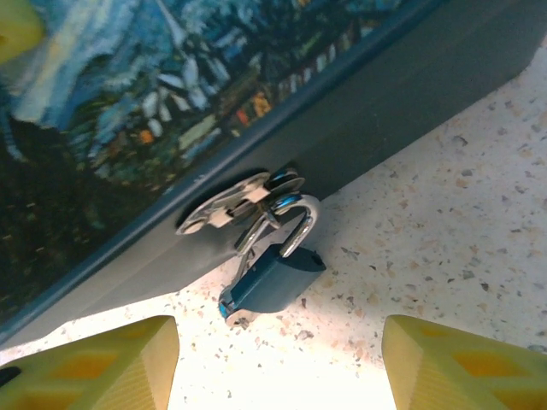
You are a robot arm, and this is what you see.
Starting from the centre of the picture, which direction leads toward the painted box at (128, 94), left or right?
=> Left
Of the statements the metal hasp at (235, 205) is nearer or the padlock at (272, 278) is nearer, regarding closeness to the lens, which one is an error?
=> The padlock is nearer
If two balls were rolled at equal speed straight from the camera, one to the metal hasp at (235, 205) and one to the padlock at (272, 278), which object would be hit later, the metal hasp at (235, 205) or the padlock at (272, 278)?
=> The padlock
